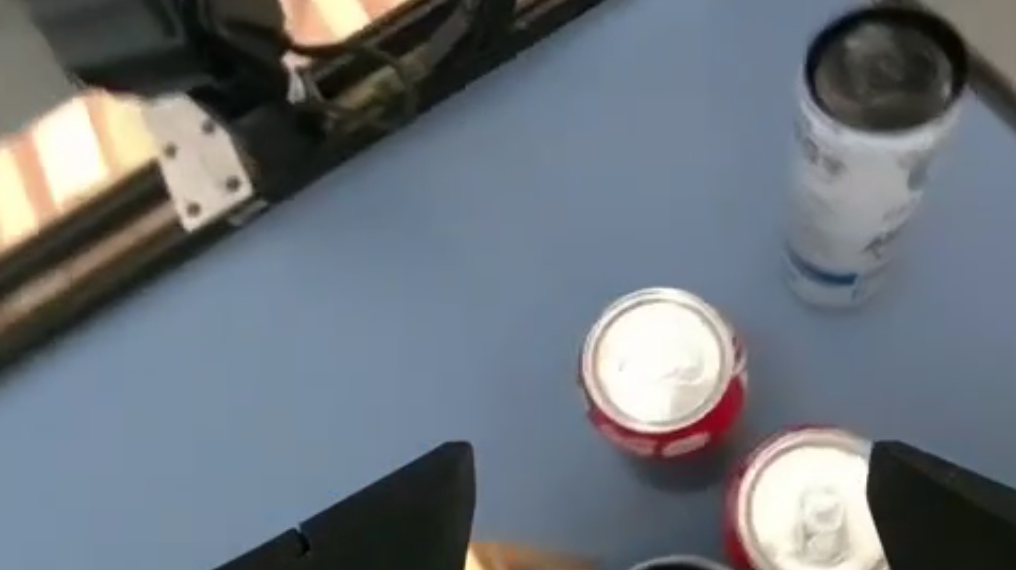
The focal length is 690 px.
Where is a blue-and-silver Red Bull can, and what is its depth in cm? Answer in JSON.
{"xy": [884, 69], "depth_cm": 23.6}
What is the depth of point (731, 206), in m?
0.395
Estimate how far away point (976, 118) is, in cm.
38.6
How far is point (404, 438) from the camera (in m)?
0.381
